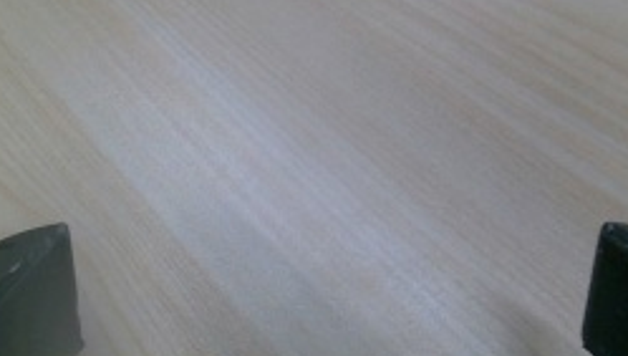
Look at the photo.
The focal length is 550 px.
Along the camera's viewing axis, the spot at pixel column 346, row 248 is 13.1 centimeters out.
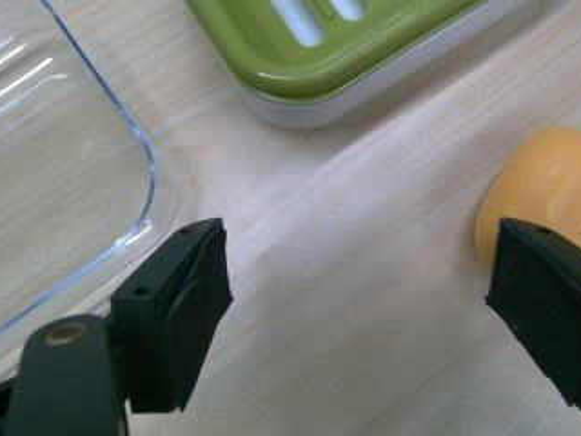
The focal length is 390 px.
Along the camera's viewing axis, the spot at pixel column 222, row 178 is 13.8 centimeters out.
